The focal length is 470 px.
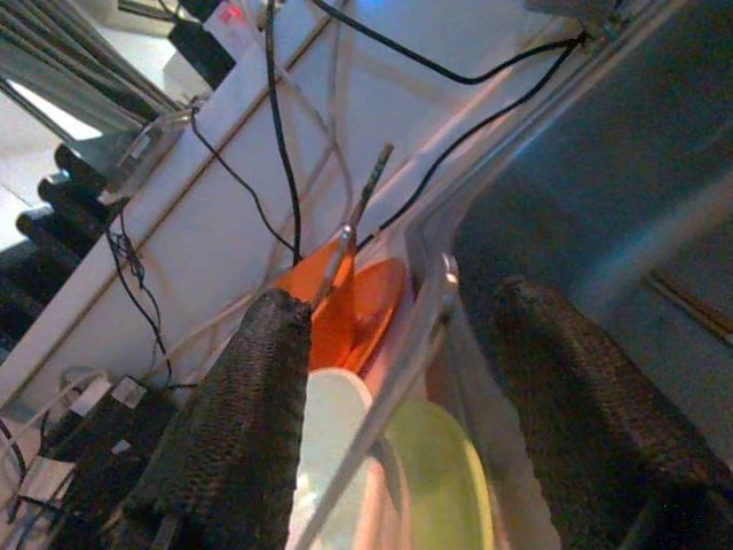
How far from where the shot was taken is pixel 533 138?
0.408 m

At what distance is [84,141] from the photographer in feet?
1.955

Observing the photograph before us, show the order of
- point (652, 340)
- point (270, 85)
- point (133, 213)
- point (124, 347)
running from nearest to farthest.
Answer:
1. point (652, 340)
2. point (270, 85)
3. point (133, 213)
4. point (124, 347)

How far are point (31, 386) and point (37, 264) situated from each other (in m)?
0.183

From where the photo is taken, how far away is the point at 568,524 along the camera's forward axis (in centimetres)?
6.8

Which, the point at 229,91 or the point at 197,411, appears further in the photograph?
the point at 229,91

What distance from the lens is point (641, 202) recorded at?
41.9 cm

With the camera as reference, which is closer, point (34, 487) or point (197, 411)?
point (197, 411)

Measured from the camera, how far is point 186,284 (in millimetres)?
578

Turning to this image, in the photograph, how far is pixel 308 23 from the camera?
1.451 feet

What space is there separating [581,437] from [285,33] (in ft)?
1.557

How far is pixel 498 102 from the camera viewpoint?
473 mm

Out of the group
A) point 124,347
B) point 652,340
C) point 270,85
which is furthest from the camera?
point 124,347

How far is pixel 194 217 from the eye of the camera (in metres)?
0.537

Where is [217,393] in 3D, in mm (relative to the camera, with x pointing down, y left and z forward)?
(16, 21, 66)

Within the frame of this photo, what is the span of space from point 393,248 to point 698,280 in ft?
0.878

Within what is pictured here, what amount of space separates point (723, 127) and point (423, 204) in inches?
10.74

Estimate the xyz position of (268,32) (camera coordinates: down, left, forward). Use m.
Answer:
(-0.236, 0.093, 0.438)

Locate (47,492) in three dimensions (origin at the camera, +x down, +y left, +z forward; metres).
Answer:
(0.246, 0.368, 0.535)

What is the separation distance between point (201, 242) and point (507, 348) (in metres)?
0.515

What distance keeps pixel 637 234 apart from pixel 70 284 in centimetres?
64.7

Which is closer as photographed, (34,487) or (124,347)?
(34,487)

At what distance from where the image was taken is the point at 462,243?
1.276 ft
